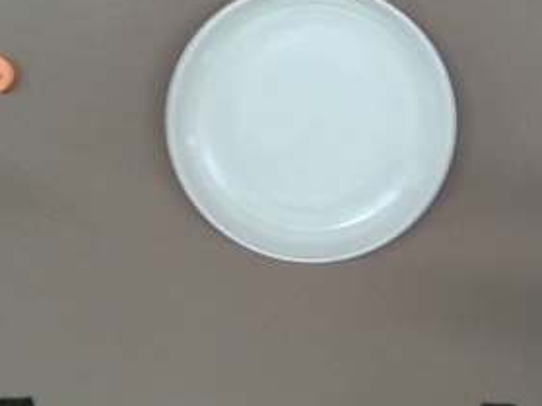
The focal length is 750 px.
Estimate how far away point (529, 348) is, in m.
0.574
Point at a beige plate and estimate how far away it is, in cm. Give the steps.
Location: (311, 119)
Opposite edges: (166, 122), (457, 122)
Span in pixels = 457 - 166 = 291 px
Actual span ≈ 20.1 cm
Distance from the camera = focal length × actual span / span in pixels = 750 × 20.1 / 291 = 51.8 cm
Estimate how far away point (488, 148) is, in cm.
54.3
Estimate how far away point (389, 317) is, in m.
0.574
